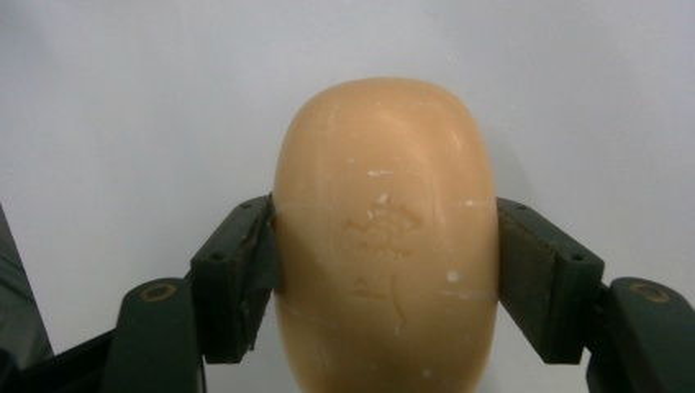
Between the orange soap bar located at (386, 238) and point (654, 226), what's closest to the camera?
orange soap bar located at (386, 238)

